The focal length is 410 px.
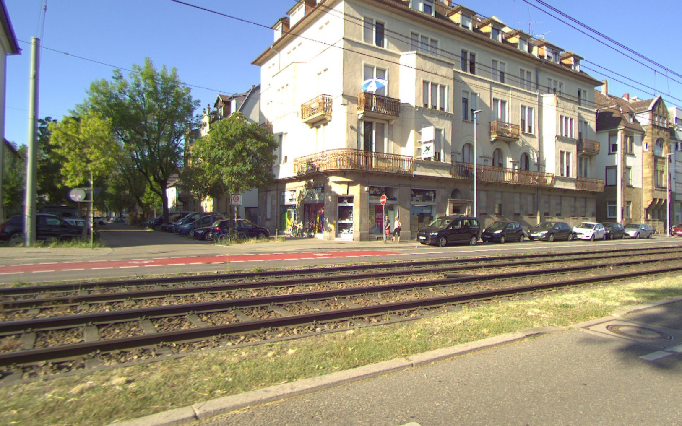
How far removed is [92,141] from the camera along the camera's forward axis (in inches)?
808

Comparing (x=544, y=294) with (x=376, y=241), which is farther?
(x=376, y=241)

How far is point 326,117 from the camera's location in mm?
27543

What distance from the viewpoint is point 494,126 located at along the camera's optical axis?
1391 inches

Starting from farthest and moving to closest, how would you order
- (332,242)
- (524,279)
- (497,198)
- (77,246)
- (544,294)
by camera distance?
(497,198) → (332,242) → (77,246) → (524,279) → (544,294)

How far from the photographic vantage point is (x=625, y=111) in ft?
158

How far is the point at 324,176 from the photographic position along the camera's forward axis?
91.9 ft

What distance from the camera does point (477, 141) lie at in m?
33.7

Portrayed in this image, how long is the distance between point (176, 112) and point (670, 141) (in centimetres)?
6390

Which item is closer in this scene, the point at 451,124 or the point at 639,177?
the point at 451,124

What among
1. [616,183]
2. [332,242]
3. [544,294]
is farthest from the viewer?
[616,183]

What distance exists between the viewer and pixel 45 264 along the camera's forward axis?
1266cm

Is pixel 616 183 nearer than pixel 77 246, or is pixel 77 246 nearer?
pixel 77 246

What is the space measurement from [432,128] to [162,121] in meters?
27.8

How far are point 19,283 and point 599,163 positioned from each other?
55375 mm

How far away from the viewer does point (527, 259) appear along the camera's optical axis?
51.7 ft

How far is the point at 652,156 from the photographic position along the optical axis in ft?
164

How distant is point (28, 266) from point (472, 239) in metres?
22.9

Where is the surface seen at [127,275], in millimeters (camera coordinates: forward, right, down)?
(9548, -4917, 1391)

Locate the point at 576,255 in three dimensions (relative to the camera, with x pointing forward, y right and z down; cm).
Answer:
(1780, 1016, 176)

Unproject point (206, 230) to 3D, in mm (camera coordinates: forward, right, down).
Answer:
(29666, -9690, 1192)

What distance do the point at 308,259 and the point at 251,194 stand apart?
102 feet

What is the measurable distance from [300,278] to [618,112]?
52.8 m
